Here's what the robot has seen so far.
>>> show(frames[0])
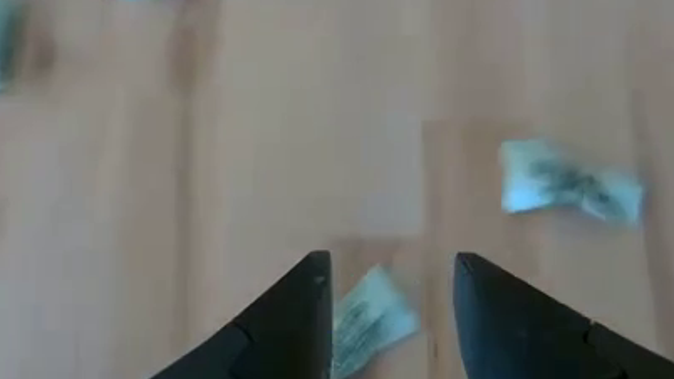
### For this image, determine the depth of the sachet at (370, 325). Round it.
Maybe 8 inches.

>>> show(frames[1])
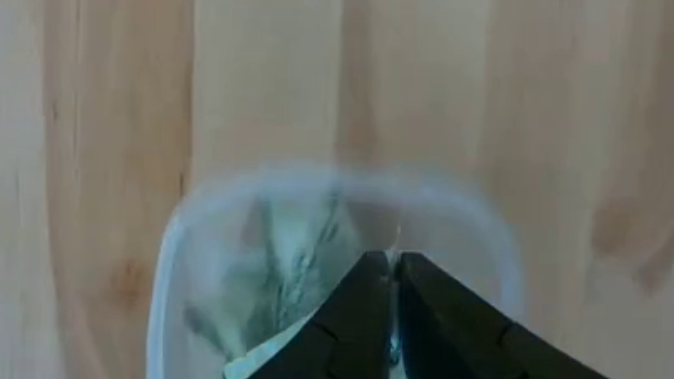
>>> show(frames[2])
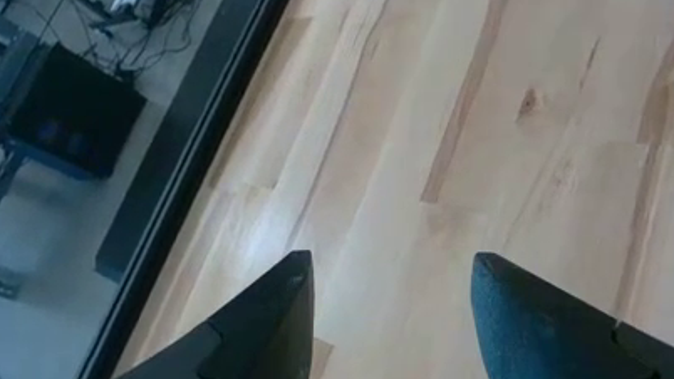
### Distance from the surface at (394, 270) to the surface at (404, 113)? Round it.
Approximately 4 inches.

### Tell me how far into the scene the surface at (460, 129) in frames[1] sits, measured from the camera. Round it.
Roughly 7 inches from the viewpoint.

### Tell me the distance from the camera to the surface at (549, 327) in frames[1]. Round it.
7 inches.

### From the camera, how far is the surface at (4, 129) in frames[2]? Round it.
The depth is 93 inches.

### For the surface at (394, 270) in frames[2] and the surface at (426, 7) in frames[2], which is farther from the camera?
The surface at (426, 7) in frames[2] is the farther one.

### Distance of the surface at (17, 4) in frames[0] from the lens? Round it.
Roughly 10 inches from the viewpoint.

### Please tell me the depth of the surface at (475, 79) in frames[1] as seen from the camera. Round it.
Estimated at 7 inches.

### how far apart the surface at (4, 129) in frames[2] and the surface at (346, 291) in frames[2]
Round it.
Best guess: 99 inches.

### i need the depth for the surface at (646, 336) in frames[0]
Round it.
Depth: 8 inches.

